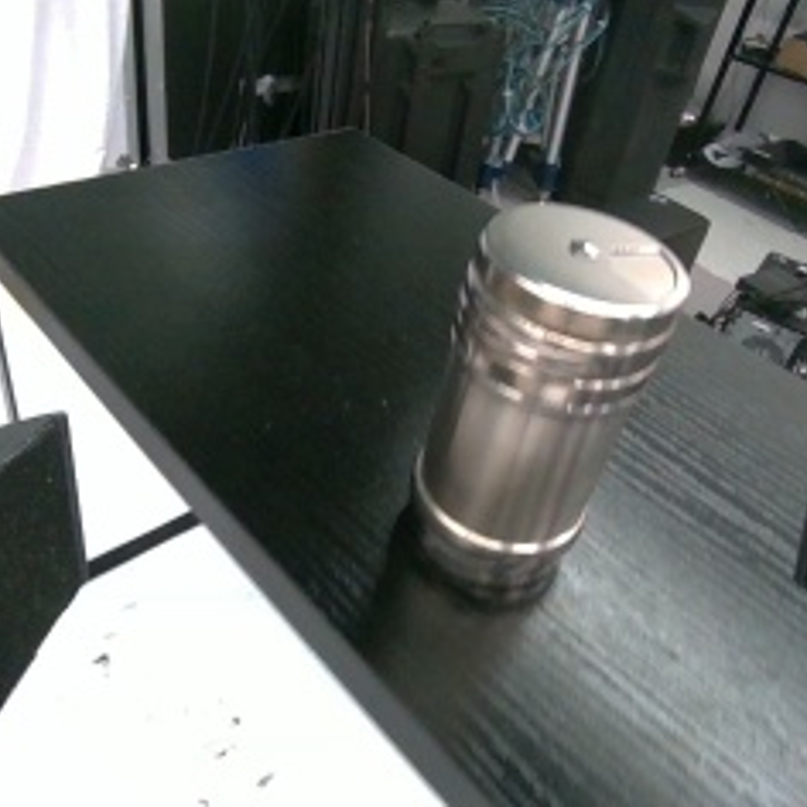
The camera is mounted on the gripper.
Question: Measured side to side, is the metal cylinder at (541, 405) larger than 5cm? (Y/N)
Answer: N

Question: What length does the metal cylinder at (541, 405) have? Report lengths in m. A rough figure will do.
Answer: That's around 0.09m.

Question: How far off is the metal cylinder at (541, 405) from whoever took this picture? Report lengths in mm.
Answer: Its depth is about 139mm.

